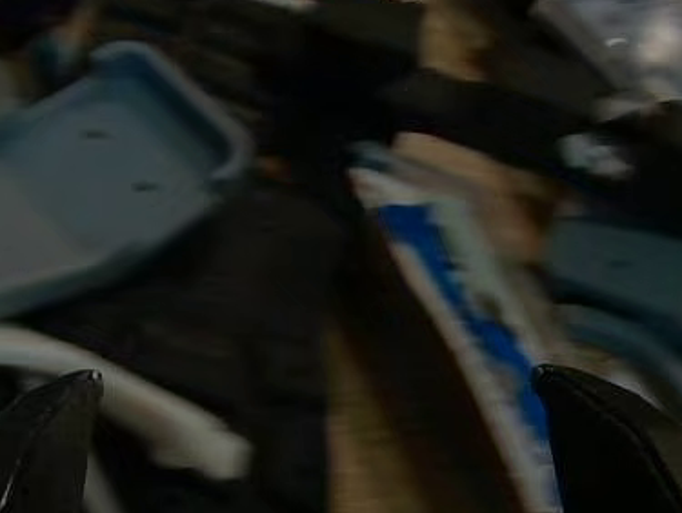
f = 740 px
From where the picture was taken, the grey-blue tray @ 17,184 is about 19.4 cm away.
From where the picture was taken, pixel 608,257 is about 27.0 cm away.
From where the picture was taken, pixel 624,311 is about 26.2 cm away.
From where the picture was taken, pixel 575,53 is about 36.3 cm away.
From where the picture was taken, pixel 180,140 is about 22.6 cm away.
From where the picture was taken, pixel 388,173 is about 26.3 cm away.
